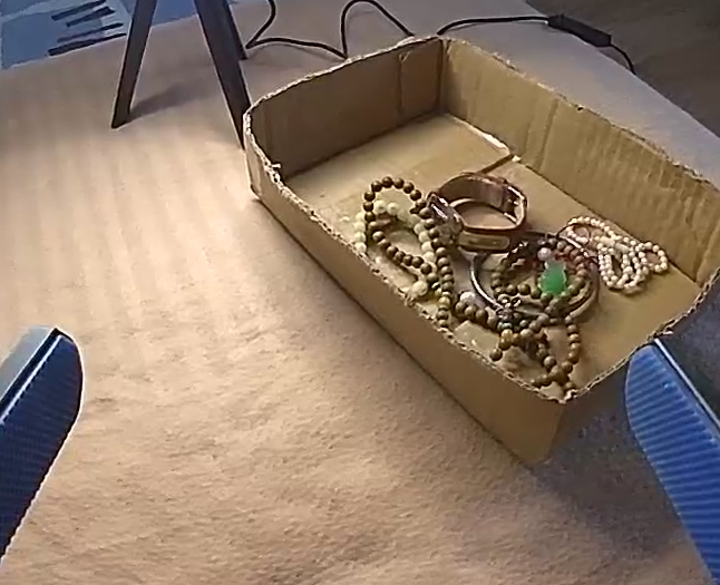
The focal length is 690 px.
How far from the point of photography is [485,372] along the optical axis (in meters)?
0.282

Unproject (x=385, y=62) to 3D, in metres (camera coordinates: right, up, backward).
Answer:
(0.017, 0.153, -0.443)

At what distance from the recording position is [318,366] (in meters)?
0.352

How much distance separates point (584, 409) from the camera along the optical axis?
279mm

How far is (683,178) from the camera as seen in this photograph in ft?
1.149

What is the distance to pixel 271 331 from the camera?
0.366 m

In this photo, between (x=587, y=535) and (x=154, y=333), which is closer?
(x=587, y=535)

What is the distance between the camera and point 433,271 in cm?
37.5

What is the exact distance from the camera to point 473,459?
31.6 cm

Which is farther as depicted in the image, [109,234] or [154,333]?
[109,234]

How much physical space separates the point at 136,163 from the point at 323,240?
193 mm

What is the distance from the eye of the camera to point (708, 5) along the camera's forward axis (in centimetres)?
132.4

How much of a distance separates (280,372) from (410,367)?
2.60 inches

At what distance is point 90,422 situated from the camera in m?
0.327

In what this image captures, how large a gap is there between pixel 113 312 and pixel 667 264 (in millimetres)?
318

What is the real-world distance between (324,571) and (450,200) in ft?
0.774

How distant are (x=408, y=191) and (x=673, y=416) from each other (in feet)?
1.000

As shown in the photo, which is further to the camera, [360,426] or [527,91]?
[527,91]

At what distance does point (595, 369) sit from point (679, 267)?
0.094 m

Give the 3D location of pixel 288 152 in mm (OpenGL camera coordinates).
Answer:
(-46, 90, -434)

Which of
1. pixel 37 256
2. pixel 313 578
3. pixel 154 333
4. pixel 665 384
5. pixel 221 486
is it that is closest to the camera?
pixel 665 384

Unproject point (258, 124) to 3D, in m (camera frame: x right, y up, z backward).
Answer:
(-0.063, 0.102, -0.407)

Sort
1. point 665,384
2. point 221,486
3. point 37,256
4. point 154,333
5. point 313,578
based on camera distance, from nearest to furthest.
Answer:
point 665,384 → point 313,578 → point 221,486 → point 154,333 → point 37,256
